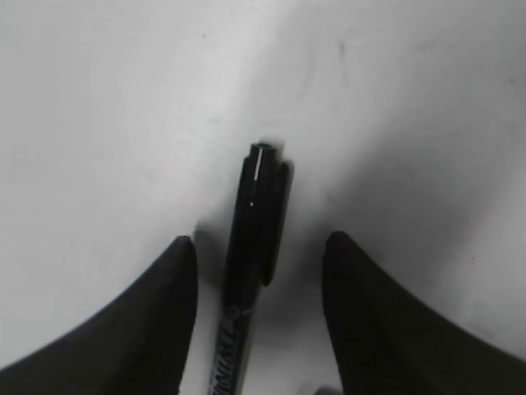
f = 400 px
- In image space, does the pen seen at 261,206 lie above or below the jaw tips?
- Above.
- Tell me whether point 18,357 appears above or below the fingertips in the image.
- Below.
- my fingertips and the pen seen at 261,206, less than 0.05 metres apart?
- Yes.
